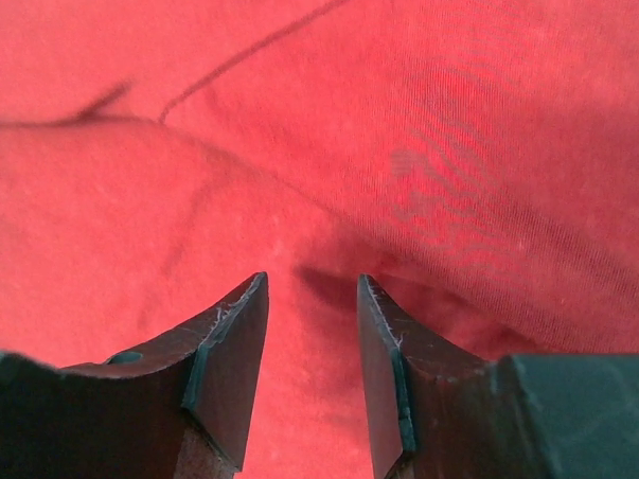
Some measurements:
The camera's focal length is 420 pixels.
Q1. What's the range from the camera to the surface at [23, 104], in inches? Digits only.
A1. 6.9

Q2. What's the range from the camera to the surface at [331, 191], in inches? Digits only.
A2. 5.1

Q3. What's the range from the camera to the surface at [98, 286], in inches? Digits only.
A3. 7.9

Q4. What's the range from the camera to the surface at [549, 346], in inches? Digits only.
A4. 5.0

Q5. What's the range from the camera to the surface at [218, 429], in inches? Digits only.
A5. 3.4

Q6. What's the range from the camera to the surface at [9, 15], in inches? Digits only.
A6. 6.6

